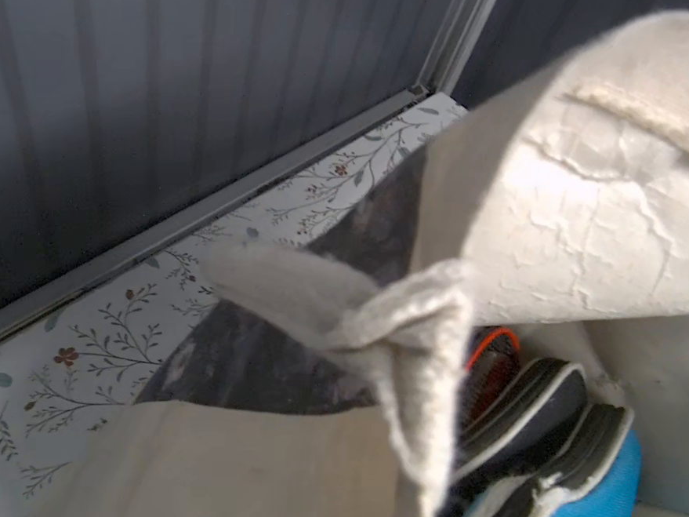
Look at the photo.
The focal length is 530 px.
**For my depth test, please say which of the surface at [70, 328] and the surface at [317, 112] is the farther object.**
the surface at [317, 112]

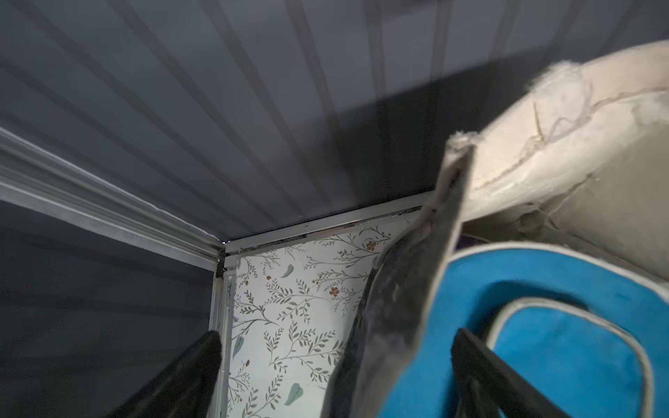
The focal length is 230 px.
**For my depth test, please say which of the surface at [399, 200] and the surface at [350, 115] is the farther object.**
the surface at [399, 200]

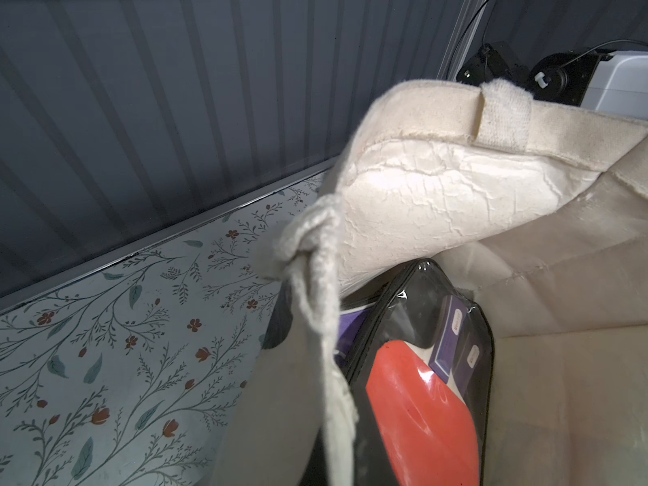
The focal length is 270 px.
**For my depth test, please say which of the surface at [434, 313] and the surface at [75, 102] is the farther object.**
the surface at [75, 102]

